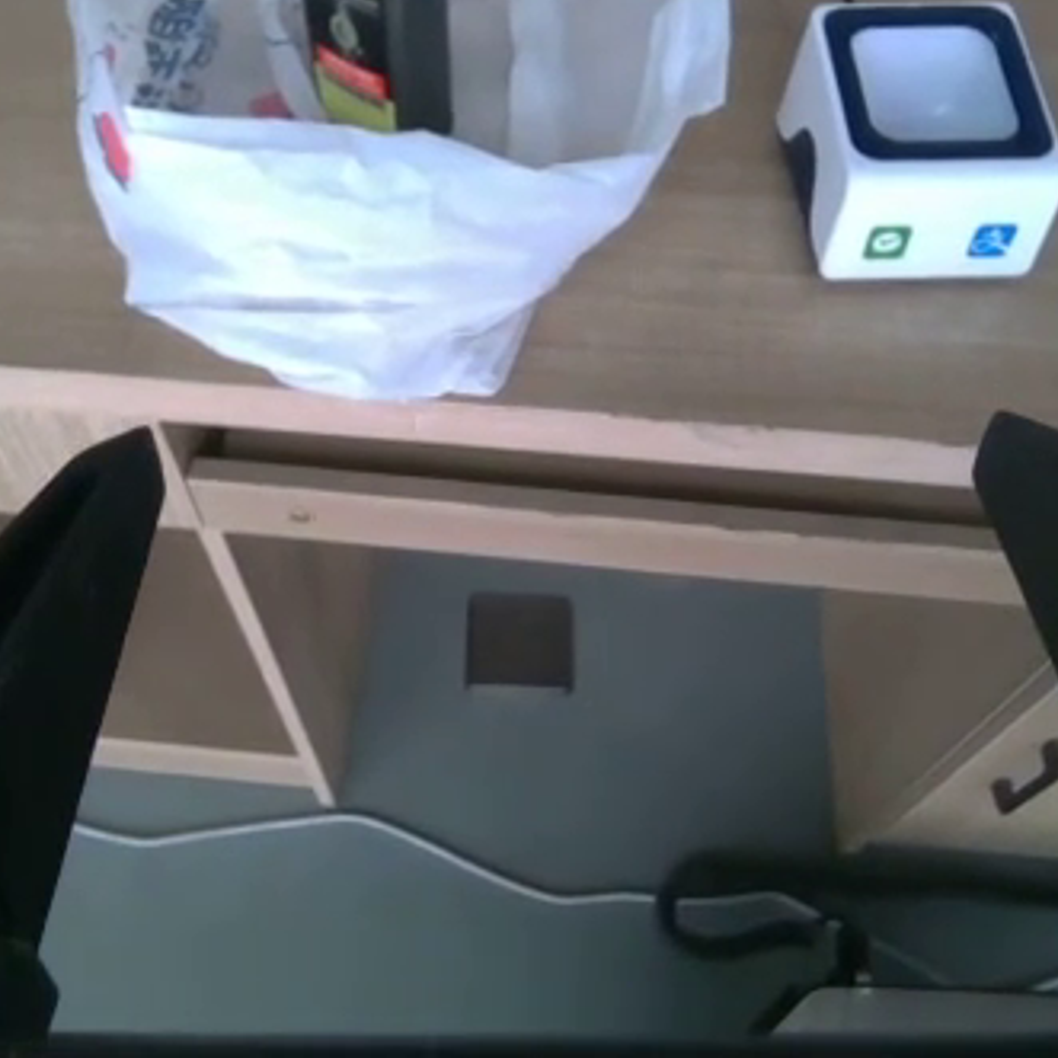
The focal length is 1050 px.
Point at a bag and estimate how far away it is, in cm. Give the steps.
Location: (350, 254)
Opposite edges: (84, 153), (666, 153)
Span in pixels = 666 - 84 = 582 px
True span ≈ 21.8 cm
Depth = focal length * true span / span in pixels = 1050 * 21.8 / 582 = 39.3 cm
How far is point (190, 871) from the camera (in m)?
1.011
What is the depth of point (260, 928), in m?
0.983
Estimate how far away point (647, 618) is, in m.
1.151
